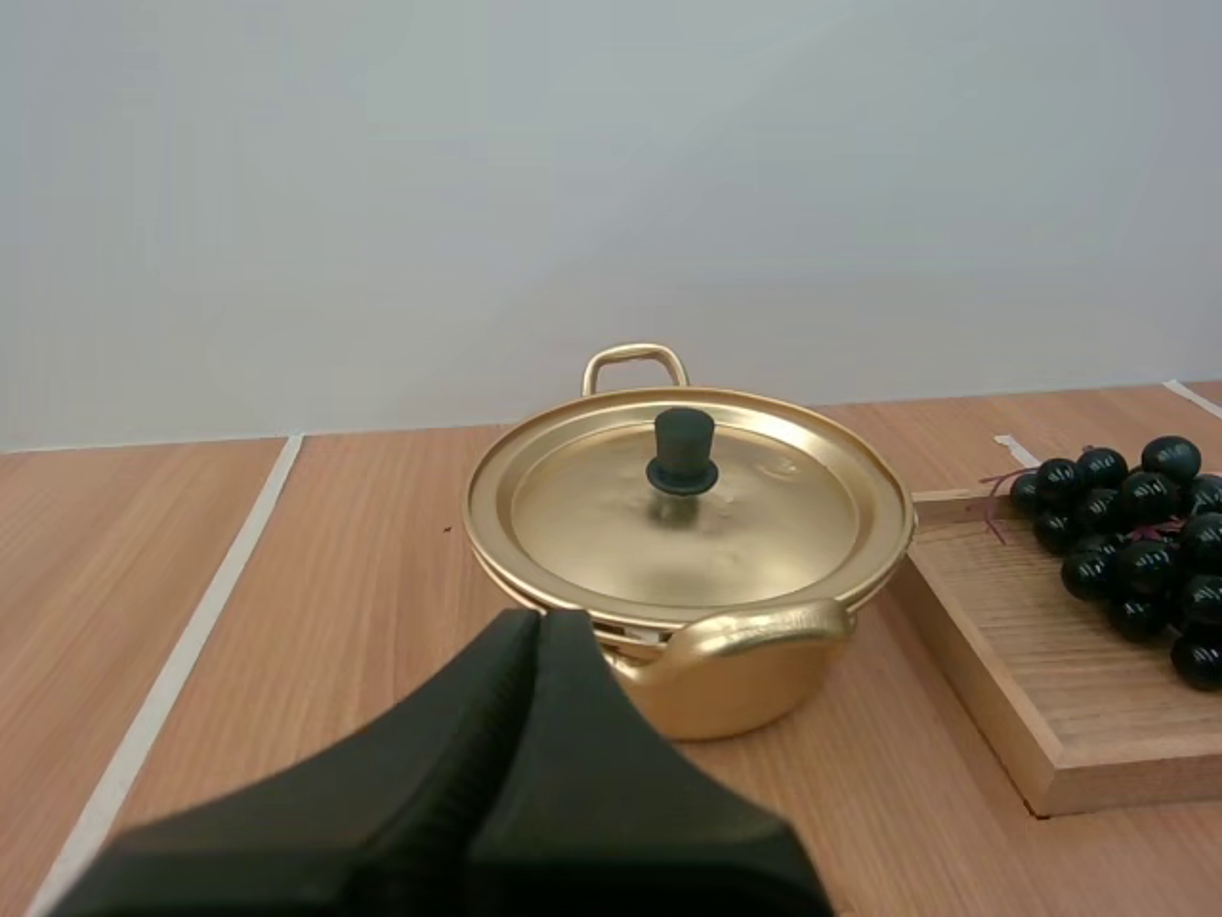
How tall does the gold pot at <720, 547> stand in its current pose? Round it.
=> ~10 cm
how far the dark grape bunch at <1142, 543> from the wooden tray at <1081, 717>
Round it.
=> ~7 cm
